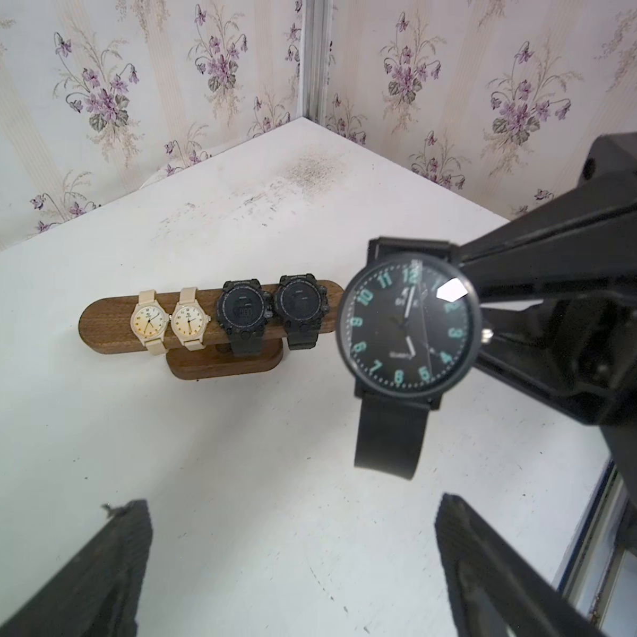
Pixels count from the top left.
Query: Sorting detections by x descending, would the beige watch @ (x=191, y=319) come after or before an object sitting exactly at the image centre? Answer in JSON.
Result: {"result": "after"}
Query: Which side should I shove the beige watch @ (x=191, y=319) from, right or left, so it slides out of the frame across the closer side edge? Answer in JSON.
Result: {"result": "right"}
